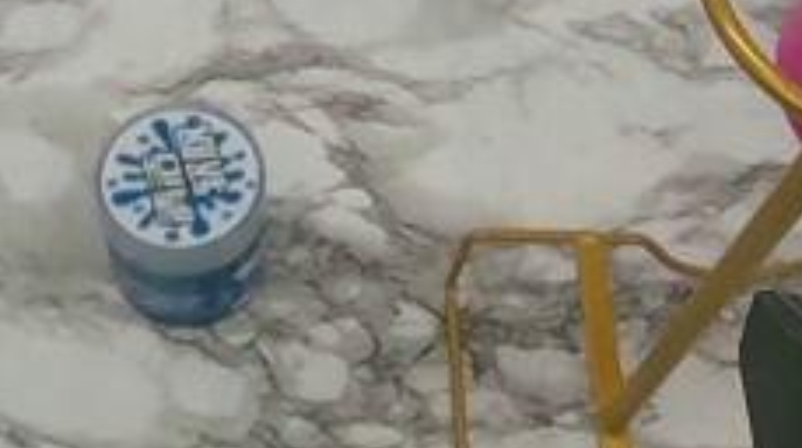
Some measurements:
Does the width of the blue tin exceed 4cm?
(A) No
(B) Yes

B

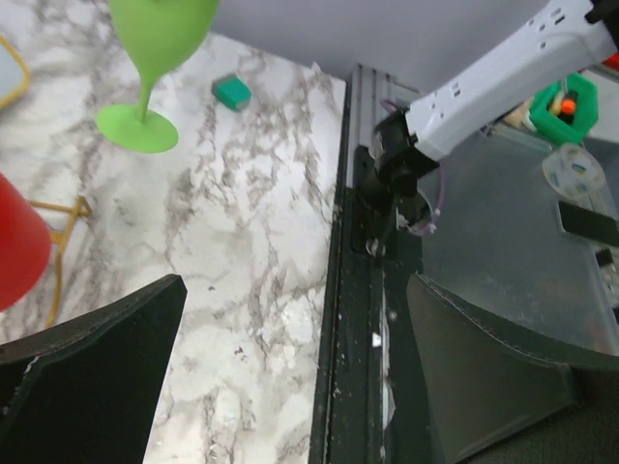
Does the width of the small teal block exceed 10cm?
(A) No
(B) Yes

A

